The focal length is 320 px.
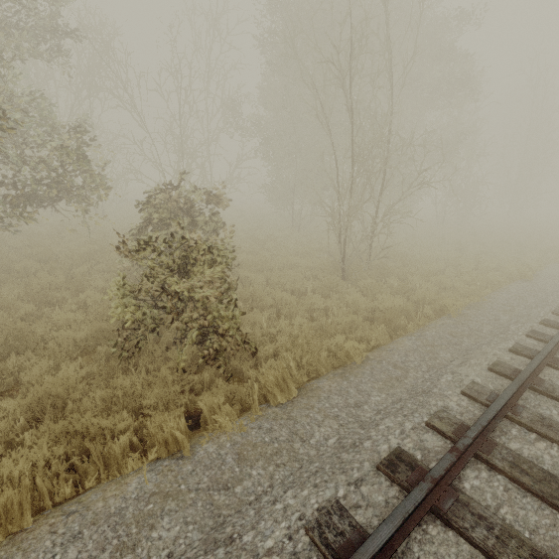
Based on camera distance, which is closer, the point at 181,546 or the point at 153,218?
the point at 181,546

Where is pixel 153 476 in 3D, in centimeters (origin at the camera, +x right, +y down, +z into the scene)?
(-129, 201, 339)

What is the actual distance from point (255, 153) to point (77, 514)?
2091 centimetres

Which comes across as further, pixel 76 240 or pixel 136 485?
pixel 76 240

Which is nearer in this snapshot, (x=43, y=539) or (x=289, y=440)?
(x=43, y=539)

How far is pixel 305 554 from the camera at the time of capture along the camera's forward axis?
258 centimetres

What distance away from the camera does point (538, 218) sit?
1228 inches

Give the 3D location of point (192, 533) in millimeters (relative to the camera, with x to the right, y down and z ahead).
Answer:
(-743, 2162, 2838)

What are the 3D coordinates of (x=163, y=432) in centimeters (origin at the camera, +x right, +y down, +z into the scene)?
(-141, 185, 400)

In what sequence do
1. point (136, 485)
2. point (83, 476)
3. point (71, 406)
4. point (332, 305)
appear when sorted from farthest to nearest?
1. point (332, 305)
2. point (71, 406)
3. point (83, 476)
4. point (136, 485)

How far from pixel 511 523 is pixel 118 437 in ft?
14.2

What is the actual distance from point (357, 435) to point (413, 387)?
58.3 inches

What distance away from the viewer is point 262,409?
4.47m

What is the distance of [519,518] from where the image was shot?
114 inches

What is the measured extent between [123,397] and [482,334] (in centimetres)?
680

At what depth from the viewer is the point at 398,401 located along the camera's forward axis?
14.7 feet

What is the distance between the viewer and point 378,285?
9.02m

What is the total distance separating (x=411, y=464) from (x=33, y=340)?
668 cm

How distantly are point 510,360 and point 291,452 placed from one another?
166 inches

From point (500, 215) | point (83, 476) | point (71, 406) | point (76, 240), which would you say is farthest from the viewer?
point (500, 215)

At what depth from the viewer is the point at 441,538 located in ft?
8.92
